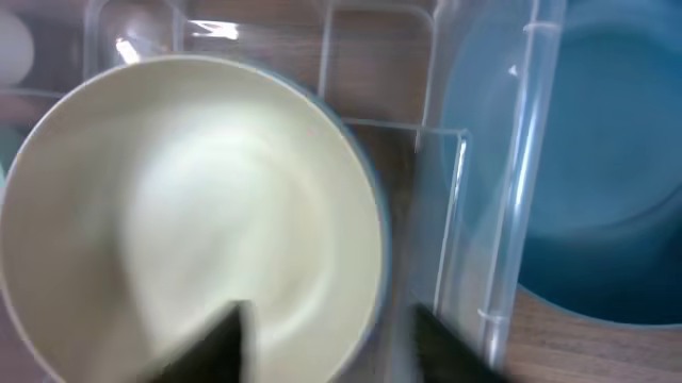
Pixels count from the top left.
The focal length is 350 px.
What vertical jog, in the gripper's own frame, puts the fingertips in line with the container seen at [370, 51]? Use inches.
2.4 in up

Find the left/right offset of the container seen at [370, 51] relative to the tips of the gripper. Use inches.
0.8 in to the right

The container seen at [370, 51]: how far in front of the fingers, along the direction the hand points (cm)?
around 17.4 cm

